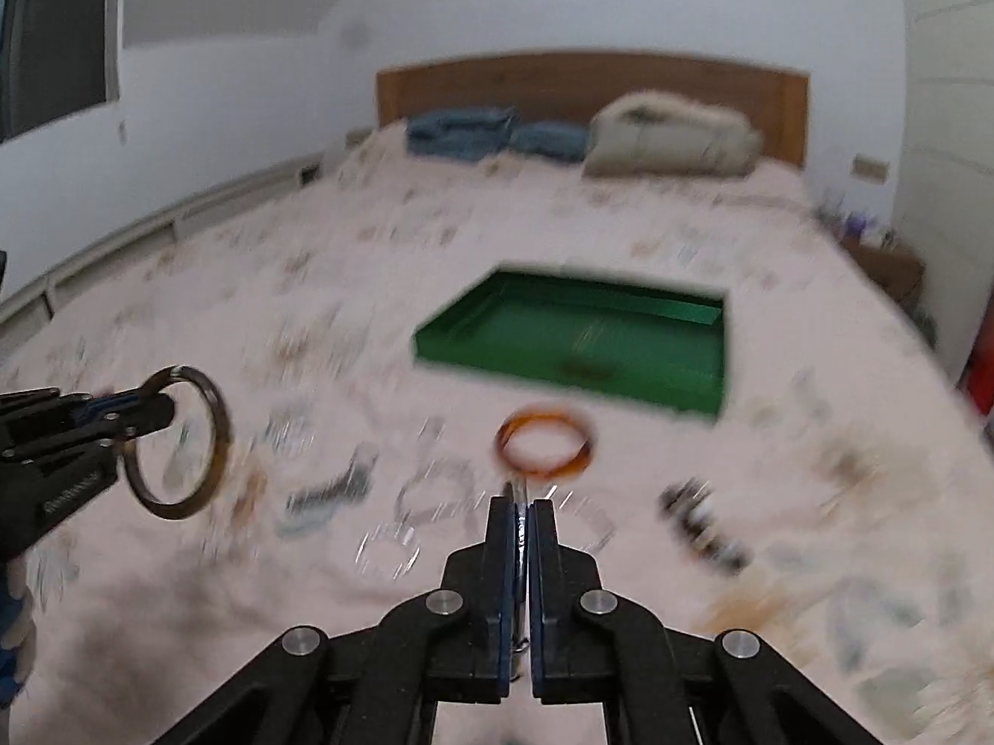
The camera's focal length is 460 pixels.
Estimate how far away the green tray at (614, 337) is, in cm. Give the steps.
True span ≈ 31.1 cm
Opposite edges: (451, 304), (726, 358)
Apparent span = √((726 - 451)² + (358 - 304)²) = 280 px
Distance = focal length × true span / apparent span = 460 × 31.1 / 280 = 51.1 cm
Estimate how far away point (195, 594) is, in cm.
23.5
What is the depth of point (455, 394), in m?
0.414
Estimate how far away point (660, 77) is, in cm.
142.1
